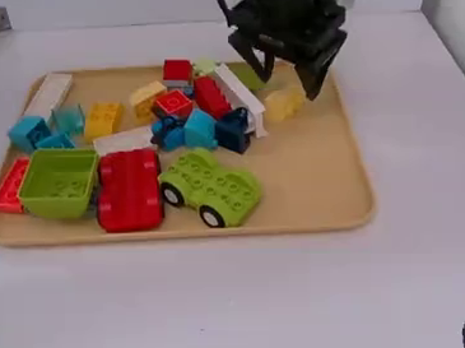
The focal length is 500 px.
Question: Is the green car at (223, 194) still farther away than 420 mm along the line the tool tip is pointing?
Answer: no

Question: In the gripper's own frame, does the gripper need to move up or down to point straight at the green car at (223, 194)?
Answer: down

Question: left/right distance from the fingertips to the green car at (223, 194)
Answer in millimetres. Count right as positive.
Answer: -8

